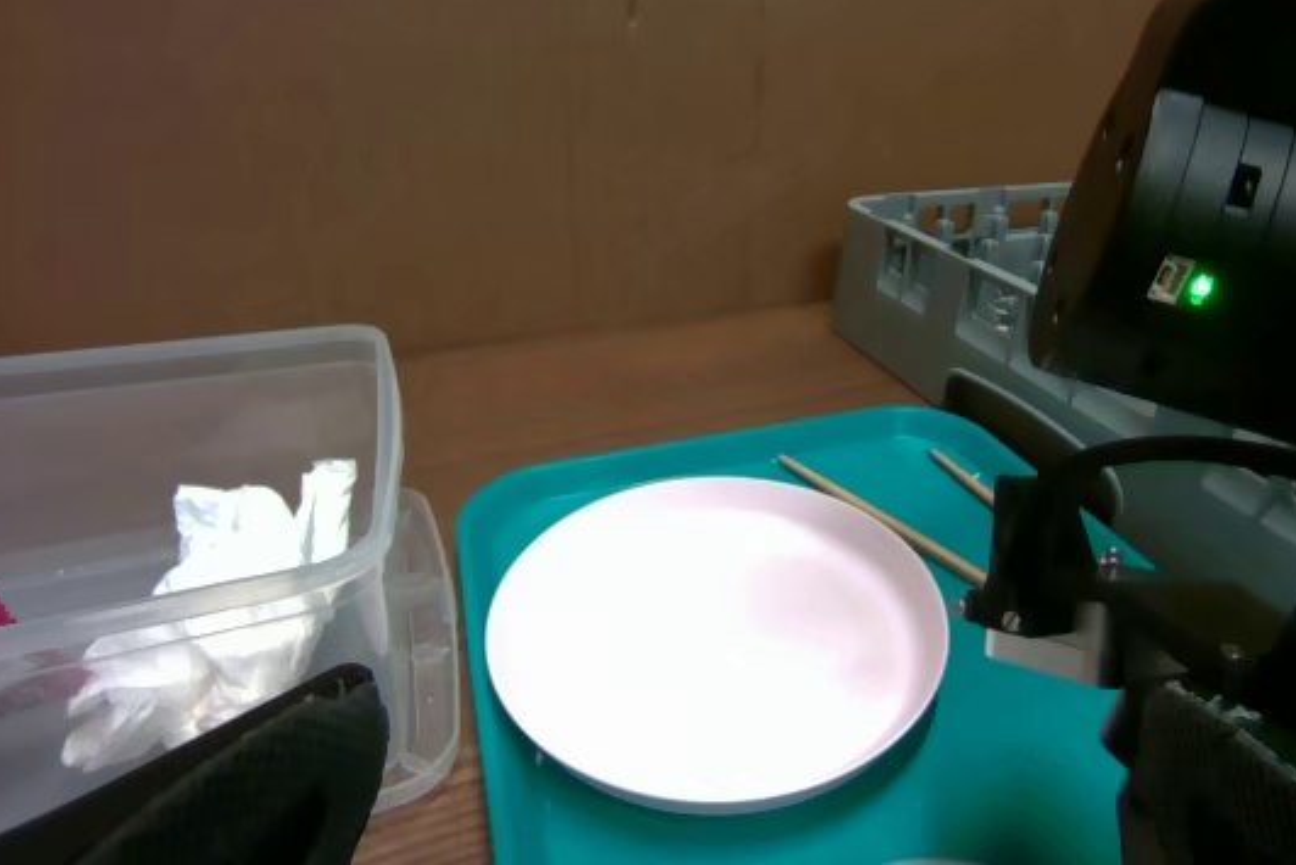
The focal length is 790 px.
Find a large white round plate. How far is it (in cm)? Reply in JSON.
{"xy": [719, 632], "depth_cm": 33.8}
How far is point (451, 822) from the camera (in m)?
0.262
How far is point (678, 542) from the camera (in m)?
0.383
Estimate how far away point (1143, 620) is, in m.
0.191
